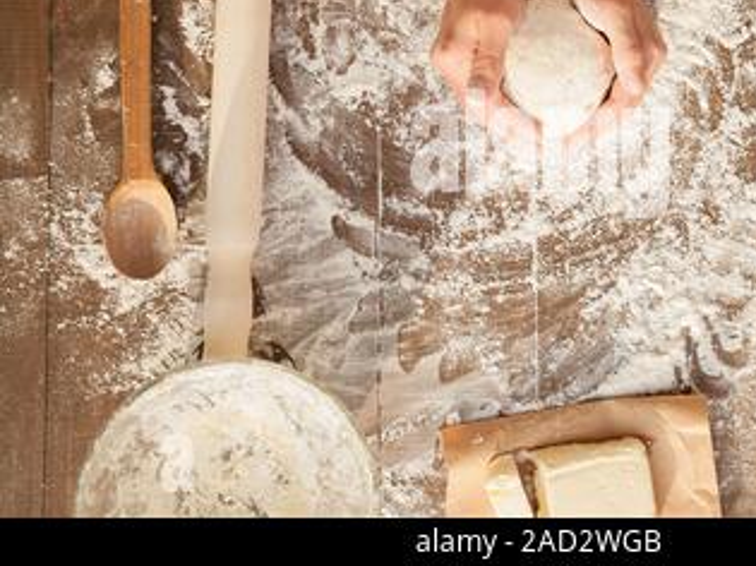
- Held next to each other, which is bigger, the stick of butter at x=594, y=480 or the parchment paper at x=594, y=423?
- The parchment paper
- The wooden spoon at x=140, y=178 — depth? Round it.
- About 1.3 m
